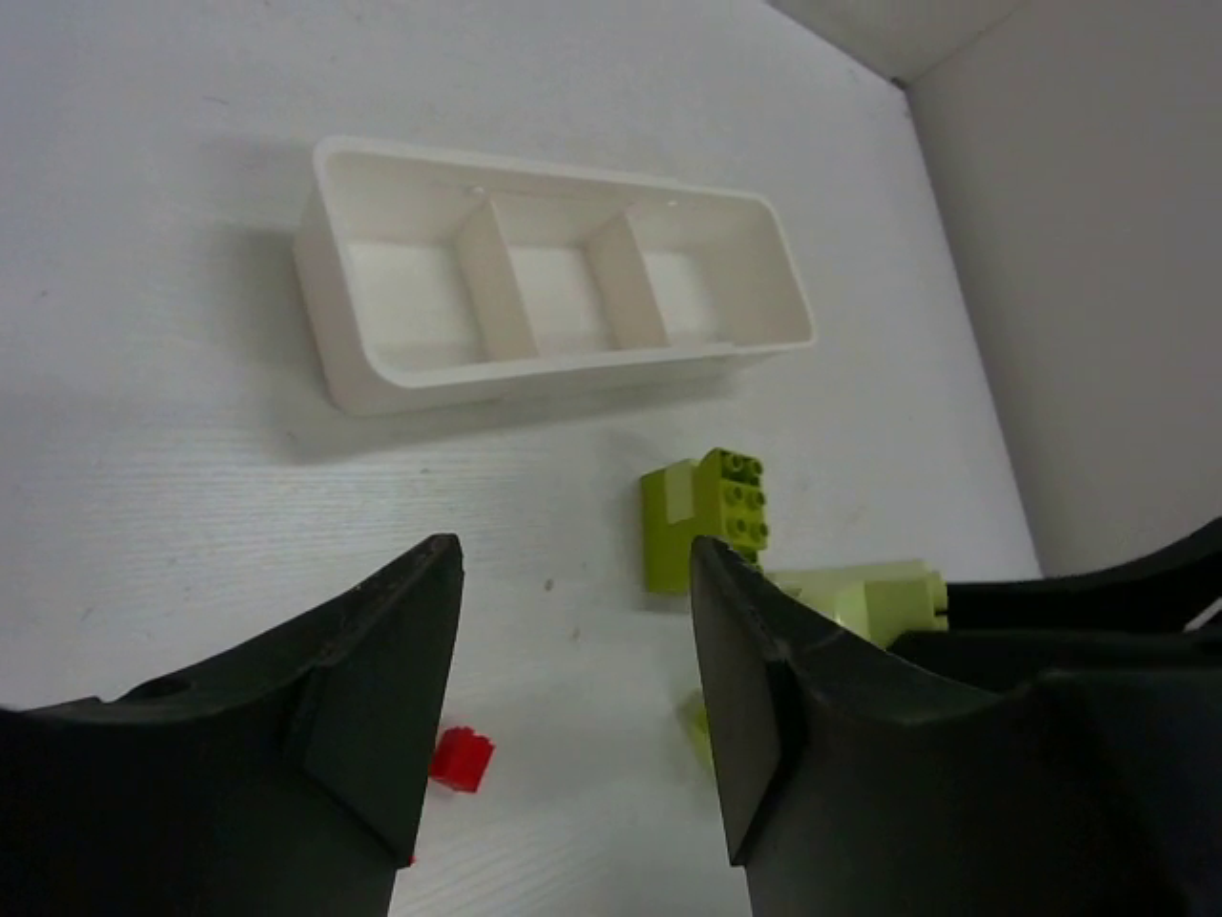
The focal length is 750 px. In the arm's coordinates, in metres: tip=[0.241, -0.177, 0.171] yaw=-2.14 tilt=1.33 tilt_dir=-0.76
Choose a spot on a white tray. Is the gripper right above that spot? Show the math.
White tray: at (468, 277)
Spot straight below the gripper: (317, 651)
Gap right in the picture: about 0.042 m
Gap up in the picture: about 0.178 m
Picture right, in the arm's axes = (cos(yaw), sin(yaw)) = (cos(-2.14), sin(-2.14)) = (-0.539, -0.842)
Picture up, in the arm's axes = (-sin(yaw), cos(yaw)) = (0.842, -0.539)
Move = gap right * picture right + gap up * picture up = 0.042 * (-0.539, -0.842) + 0.178 * (0.842, -0.539) = (0.127, -0.131) m
New position = tip + move = (0.241, -0.177) + (0.127, -0.131) = (0.368, -0.308) m
Distance to move = sqrt(0.127^2 + (-0.131)^2) = 0.182 m
Lined up (within 0.02 m)? 0.182 >= 0.02, so no
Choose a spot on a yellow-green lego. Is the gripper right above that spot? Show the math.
Yellow-green lego: at (715, 497)
Spot straight below the gripper: (317, 651)
Gap right in the picture: about 0.161 m
Gap up in the picture: about 0.080 m
Picture right, in the arm's axes = (cos(yaw), sin(yaw)) = (cos(-2.14), sin(-2.14)) = (-0.539, -0.842)
Picture up, in the arm's axes = (-sin(yaw), cos(yaw)) = (0.842, -0.539)
Move = gap right * picture right + gap up * picture up = 0.161 * (-0.539, -0.842) + 0.080 * (0.842, -0.539) = (-0.019, -0.179) m
New position = tip + move = (0.241, -0.177) + (-0.019, -0.179) = (0.222, -0.356) m
Distance to move = sqrt((-0.019)^2 + (-0.179)^2) = 0.180 m
Lined up (within 0.02 m)? 0.180 >= 0.02, so no
